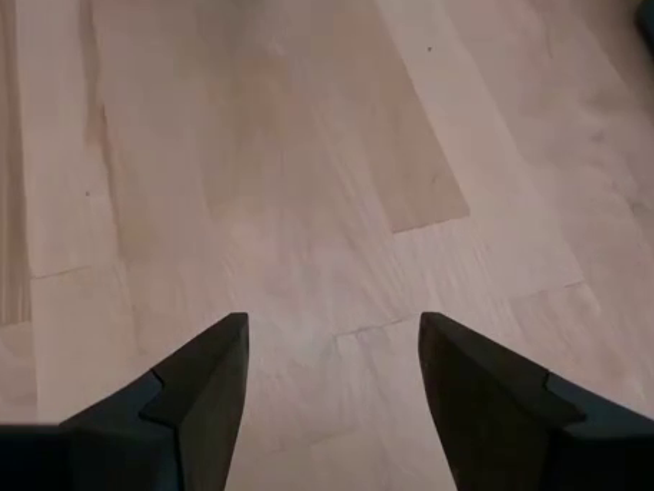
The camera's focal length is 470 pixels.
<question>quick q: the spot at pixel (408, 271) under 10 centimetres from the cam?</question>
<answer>nope</answer>
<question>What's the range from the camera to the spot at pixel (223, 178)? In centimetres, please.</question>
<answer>It's about 25.5 centimetres away.</answer>
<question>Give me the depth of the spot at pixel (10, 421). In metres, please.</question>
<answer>About 0.194 metres from the camera.</answer>
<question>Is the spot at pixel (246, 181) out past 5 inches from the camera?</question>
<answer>yep</answer>
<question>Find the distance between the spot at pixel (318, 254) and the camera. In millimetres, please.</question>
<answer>I'd say 244 millimetres.</answer>
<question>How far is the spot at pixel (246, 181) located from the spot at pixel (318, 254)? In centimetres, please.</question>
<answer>They're about 5.8 centimetres apart.</answer>
